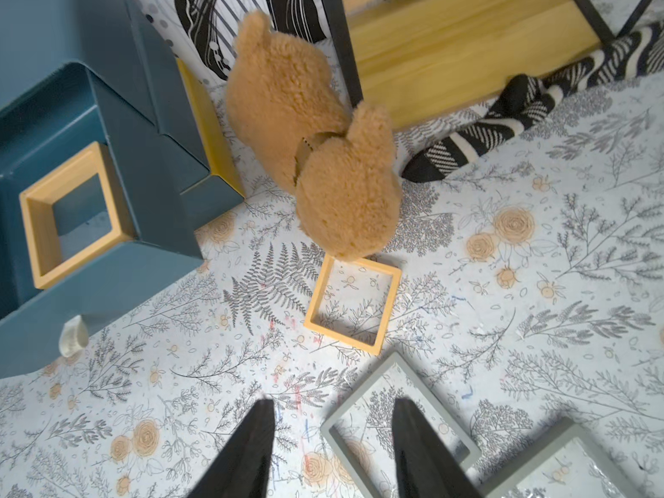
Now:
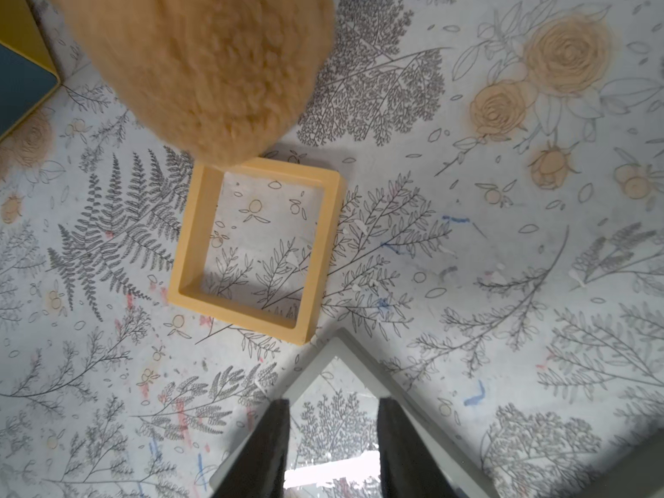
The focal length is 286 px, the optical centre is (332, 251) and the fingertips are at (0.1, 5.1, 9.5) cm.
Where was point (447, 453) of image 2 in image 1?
[451, 426]
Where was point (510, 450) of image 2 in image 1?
[486, 425]
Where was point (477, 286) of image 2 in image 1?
[469, 334]
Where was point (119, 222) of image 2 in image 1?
[269, 280]
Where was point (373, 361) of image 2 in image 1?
[412, 370]
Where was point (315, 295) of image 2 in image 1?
[384, 330]
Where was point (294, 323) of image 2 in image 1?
[373, 344]
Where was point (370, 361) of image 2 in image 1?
[411, 370]
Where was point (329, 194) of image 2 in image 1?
[395, 280]
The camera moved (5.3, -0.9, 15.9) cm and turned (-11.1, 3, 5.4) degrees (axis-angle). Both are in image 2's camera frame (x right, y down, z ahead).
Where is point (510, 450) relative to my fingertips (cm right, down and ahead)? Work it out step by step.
Match in image 1: (486, 425)
Lens distortion: small
Without the rotation = (486, 425) rotated by (11.1, -3, -5.4) degrees = (467, 341)
Parallax in y = 341 - 450 = -109 px
Pixels from centre = 341 - 251 = 90 px
Depth = (focal length × move down - pixels from centre × move ahead) / parallax = (286 × (-0.9) - 90 × 15.9) / (-109) = (-257.4 - 1431) / (-109) = -1688.4 / (-109) = 15.5 cm
Right of the camera ≈ 9.7 cm
Down from the camera ≈ 10.1 cm
Offset = (right, down, depth) - fingertips = (9.7, 10.1, 15.5) - (0.1, 5.1, 9.5) = (9.6, 5.0, 6.0) cm
Would the fingertips close on that exact spot? no
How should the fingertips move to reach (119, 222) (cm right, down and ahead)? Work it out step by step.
Match in image 1: (269, 280)
Lens distortion: small
Without the rotation = (269, 280) rotated by (11.1, -3, -5.4) degrees = (254, 231)
Parallax in x = 254 - 119 = 135 px
Pixels from centre = 254 - 332 = -78 px
Depth = (focal length × move right - pixels from centre × move ahead) / parallax = (286 × 5.3 - (-78) × 15.9) / 135 = (1515.8 - (-1240.2)) / 135 = 2756 / 135 = 20.4 cm
Right of the camera ≈ -15.3 cm
Down from the camera ≈ -1.9 cm
Offset = (right, down, depth) - fingertips = (-15.3, -1.9, 20.4) - (0.1, 5.1, 9.5) = (-15.4, -7.0, 10.9) cm
Would the fingertips close on that exact spot? no
